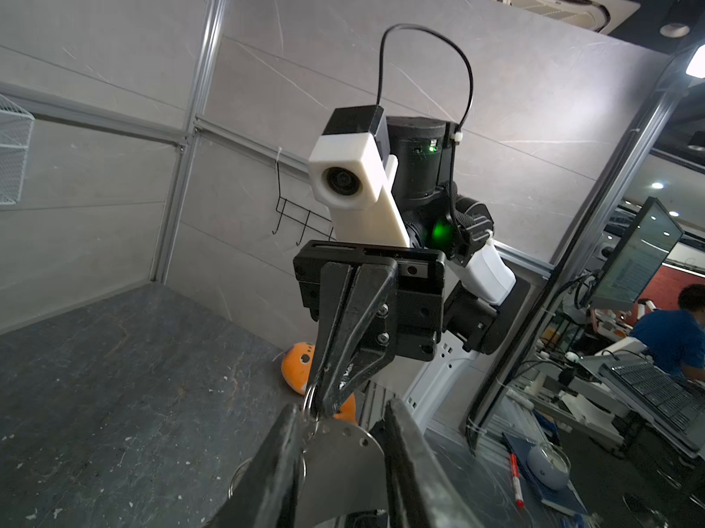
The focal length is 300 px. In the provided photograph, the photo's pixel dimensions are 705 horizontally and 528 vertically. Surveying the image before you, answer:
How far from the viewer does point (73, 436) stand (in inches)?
18.19

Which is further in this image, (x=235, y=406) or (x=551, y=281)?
(x=551, y=281)

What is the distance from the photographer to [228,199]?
2.809 feet

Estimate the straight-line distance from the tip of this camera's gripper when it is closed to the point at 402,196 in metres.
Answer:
0.183

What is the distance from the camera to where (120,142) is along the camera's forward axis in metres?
0.654

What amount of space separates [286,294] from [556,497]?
825 mm

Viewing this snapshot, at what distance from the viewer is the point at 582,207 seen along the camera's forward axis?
0.686 meters

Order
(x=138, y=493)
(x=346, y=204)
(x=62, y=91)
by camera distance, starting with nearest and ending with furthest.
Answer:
(x=346, y=204), (x=138, y=493), (x=62, y=91)

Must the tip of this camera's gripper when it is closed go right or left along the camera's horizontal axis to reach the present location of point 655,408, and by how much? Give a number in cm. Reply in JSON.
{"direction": "right", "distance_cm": 50.6}

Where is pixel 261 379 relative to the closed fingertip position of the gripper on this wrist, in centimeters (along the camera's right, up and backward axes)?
(-21.8, -21.3, -62.8)

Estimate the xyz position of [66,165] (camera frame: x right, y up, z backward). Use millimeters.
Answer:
(-577, 187, -569)

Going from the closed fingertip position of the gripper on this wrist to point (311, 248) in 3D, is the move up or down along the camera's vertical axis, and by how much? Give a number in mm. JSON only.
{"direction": "up", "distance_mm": 57}

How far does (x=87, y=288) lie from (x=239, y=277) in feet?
1.196

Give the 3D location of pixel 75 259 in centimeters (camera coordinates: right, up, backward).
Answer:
(-64.3, 1.0, -66.4)

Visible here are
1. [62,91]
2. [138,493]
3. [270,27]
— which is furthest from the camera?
[270,27]

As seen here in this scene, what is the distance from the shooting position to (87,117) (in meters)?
0.547

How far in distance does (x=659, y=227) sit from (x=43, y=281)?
125.0 cm

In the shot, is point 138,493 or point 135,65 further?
point 135,65

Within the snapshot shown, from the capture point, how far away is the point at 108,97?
591 mm

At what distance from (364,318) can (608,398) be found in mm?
831

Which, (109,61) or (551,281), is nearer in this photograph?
(109,61)

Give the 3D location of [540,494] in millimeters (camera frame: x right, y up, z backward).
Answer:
(445, -509, -740)

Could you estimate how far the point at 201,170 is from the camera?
85.1cm

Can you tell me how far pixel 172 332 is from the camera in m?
0.735

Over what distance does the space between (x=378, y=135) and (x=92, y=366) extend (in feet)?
2.350

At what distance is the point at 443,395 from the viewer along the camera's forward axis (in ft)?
1.665

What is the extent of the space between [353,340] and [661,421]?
2.127 ft
